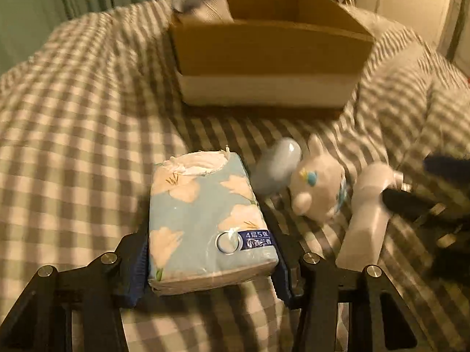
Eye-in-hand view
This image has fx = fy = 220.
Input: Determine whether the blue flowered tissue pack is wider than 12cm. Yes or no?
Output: No.
